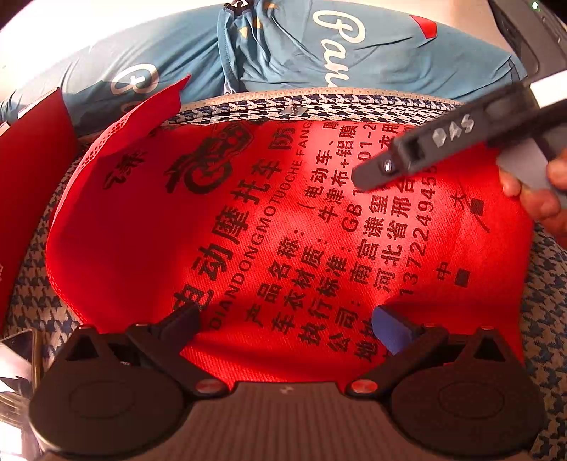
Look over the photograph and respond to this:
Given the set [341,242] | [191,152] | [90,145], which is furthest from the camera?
[90,145]

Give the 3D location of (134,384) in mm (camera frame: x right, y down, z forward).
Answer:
(-40, 36, 54)

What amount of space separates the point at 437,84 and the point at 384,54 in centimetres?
11.9

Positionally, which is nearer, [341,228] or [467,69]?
[341,228]

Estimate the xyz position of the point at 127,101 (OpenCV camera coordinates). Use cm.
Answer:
(-24.2, -22.3, 30.3)

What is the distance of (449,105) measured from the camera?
0.354 meters

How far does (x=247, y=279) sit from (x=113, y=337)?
0.294 ft

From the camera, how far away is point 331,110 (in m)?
0.313

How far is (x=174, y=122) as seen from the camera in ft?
1.040

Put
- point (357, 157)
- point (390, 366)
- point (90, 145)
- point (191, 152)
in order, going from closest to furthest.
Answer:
point (390, 366)
point (357, 157)
point (191, 152)
point (90, 145)

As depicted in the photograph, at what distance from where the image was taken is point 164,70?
0.292 meters

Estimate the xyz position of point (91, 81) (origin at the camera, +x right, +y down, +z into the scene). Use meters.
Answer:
(-0.305, -0.262, 0.266)

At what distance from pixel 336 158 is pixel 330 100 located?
0.212 meters

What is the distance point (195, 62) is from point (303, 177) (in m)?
0.282

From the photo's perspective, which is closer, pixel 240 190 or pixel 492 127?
pixel 492 127

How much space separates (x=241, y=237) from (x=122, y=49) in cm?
37.6

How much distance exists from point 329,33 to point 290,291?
15.03 inches

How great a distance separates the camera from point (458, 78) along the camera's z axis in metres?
0.344

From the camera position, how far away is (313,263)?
156 millimetres

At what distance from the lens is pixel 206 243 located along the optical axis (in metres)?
0.170

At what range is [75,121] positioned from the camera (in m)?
0.290

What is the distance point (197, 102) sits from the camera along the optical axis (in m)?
0.317

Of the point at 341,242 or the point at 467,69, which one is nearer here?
the point at 341,242
